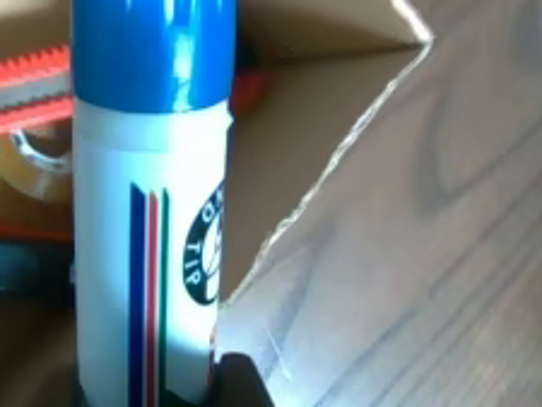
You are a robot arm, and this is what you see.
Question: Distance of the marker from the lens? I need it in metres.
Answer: 0.07

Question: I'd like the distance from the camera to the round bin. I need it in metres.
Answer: Not visible.

